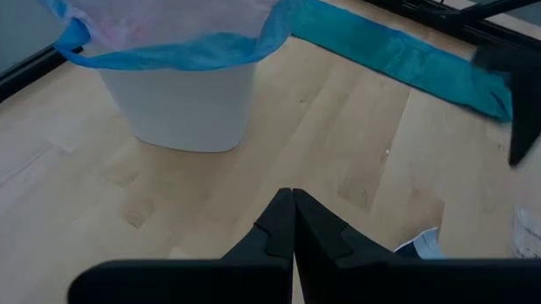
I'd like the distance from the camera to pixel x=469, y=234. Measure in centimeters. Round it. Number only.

33

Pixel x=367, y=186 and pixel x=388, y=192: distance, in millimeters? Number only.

28

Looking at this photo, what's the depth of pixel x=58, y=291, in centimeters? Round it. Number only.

25

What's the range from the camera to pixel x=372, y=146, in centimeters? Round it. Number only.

39

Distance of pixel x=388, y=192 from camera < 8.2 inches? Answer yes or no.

No

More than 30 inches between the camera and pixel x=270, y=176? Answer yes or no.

No

